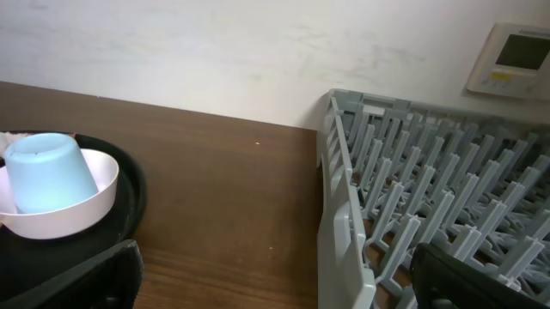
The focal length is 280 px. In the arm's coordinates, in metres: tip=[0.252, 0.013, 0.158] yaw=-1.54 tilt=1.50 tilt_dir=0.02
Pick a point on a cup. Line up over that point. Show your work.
Cup: at (47, 172)
Going straight down, the gripper lands: below the picture
Error right in the picture ≈ -0.198 m
Error up in the picture ≈ 0.146 m
Picture right, in the arm's axes = (cos(yaw), sin(yaw)) = (cos(-1.54), sin(-1.54)) = (0.031, -1.000)
Picture up, in the arm's axes = (-sin(yaw), cos(yaw)) = (1.000, 0.031)
Move = error right × picture right + error up × picture up = -0.198 × (0.031, -1.000) + 0.146 × (1.000, 0.031) = (0.140, 0.203) m
Target = tip + move = (0.252, 0.013) + (0.140, 0.203) = (0.392, 0.216) m
Distance to move = √(0.140² + 0.203²) = 0.247 m
Lined up to begin with (within 0.02 m)? 0.247 ≥ 0.02, so no
